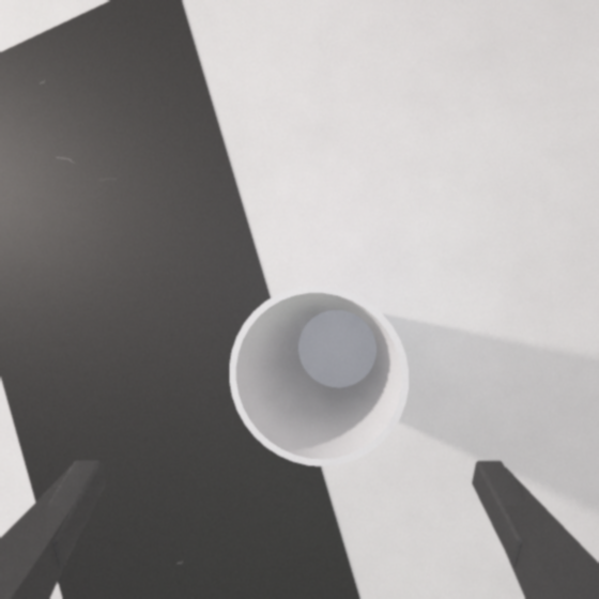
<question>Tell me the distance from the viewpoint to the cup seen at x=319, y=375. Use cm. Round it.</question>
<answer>The cup seen at x=319, y=375 sits about 29 centimetres away.</answer>
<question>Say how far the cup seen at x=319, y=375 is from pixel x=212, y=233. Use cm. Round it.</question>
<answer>approx 12 centimetres</answer>
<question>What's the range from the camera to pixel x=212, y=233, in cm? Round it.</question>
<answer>Pixel x=212, y=233 sits about 31 centimetres away.</answer>
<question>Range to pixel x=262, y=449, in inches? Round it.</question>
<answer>Approximately 12 inches.</answer>
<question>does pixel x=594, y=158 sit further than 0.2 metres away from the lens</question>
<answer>yes</answer>
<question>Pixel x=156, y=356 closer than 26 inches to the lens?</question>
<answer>yes</answer>
